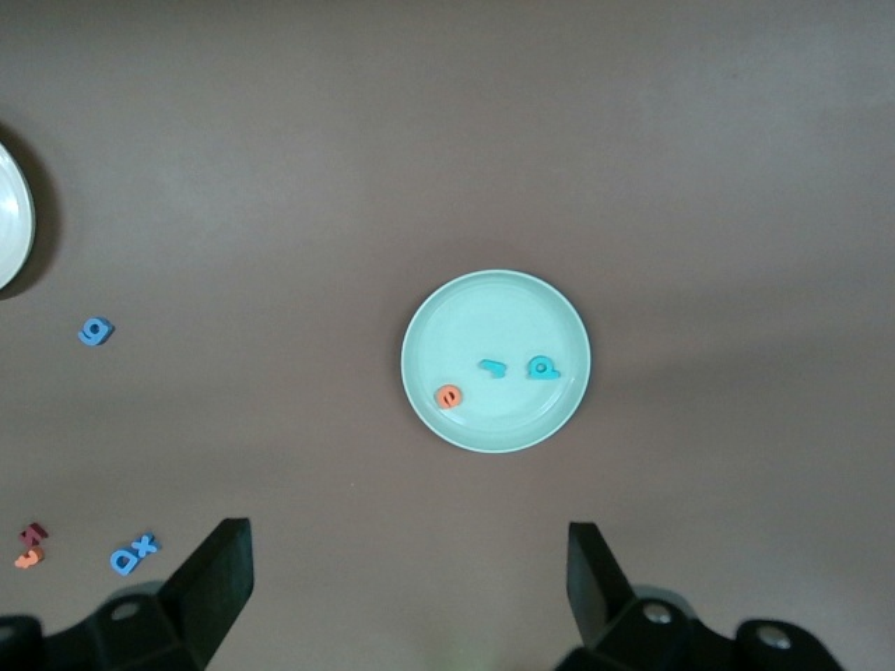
Looking at the picture, what's the actual width of the green plate? Answer: Roughly 19.8 cm.
For this image, determine the depth of the green plate. Answer: Roughly 58.7 cm.
